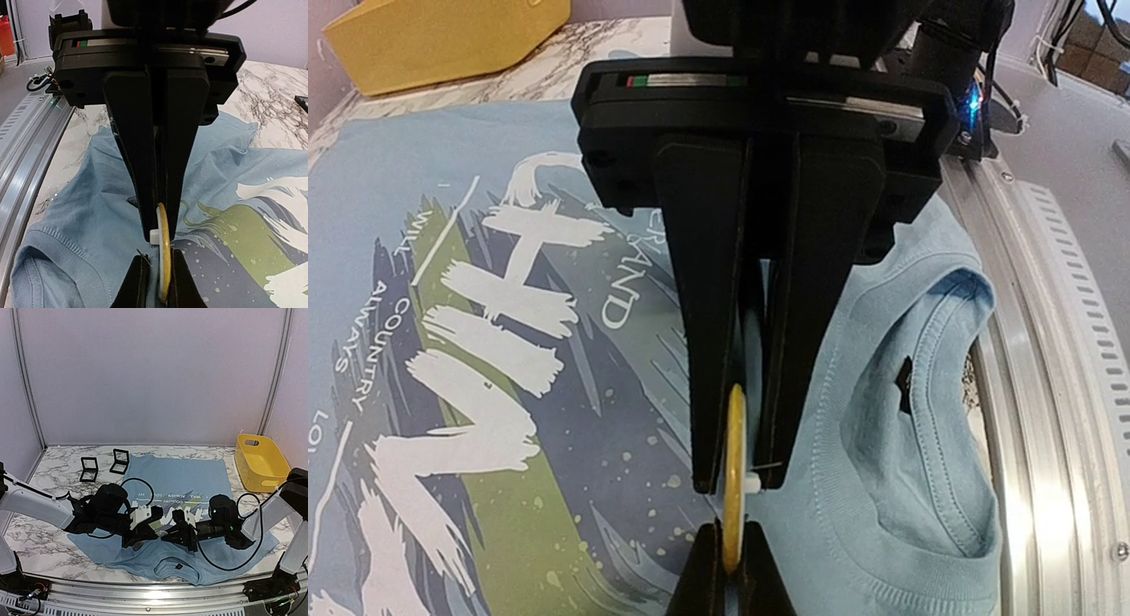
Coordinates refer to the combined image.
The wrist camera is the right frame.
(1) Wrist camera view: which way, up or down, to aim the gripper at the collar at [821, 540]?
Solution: down
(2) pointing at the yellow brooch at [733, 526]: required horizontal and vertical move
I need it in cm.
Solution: right by 0.0; up by 1.6
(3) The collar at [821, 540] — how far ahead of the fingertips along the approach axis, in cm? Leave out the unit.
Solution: 3.9
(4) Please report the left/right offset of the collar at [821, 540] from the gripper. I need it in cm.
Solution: right by 3.6
